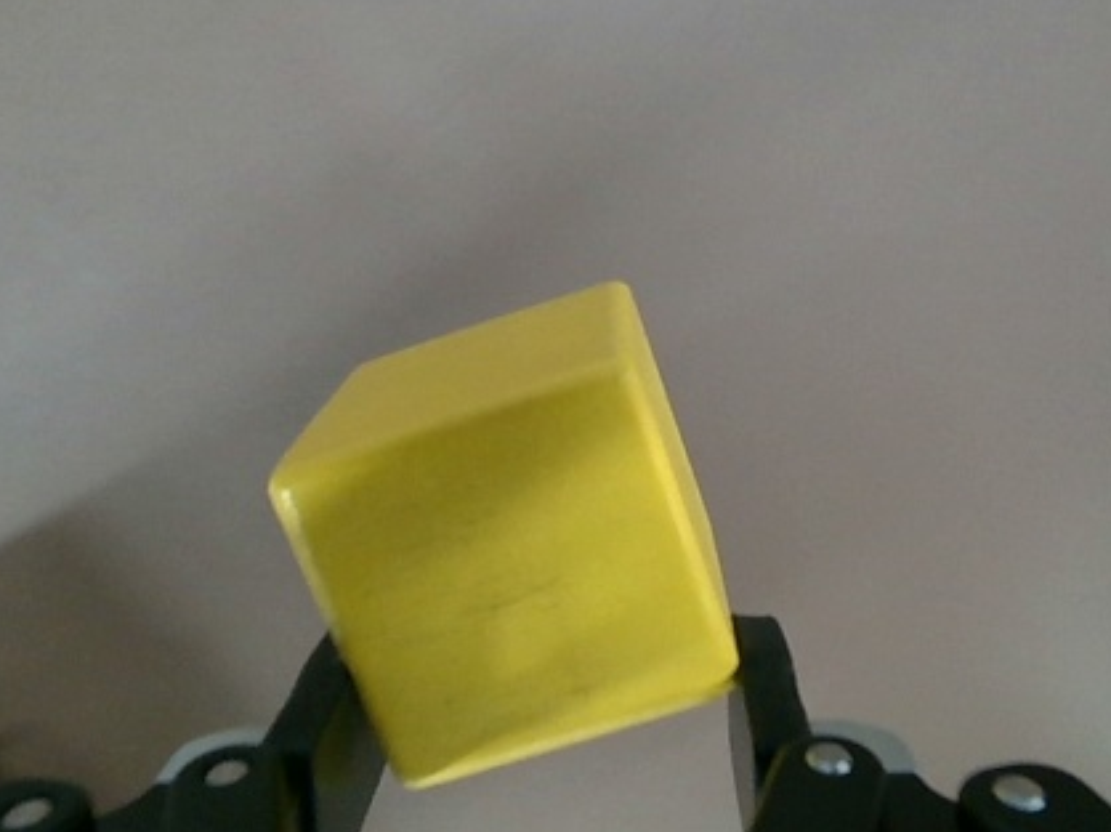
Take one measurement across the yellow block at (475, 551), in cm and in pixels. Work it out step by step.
True size ≈ 5.2 cm
Edges: (321, 603), (692, 479)
Size in the image = √((692 - 321)² + (603 - 479)²) = 391 px
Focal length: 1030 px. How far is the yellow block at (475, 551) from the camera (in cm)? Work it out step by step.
Depth = focal length · true size / size in the image = 1030 · 5.2 / 391 = 13.7 cm
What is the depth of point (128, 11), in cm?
47.4
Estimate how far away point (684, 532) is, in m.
0.14
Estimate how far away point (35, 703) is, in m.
0.58
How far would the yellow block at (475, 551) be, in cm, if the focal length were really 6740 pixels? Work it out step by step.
Depth = focal length · true size / size in the image = 6740 · 5.2 / 391 = 89.6 cm
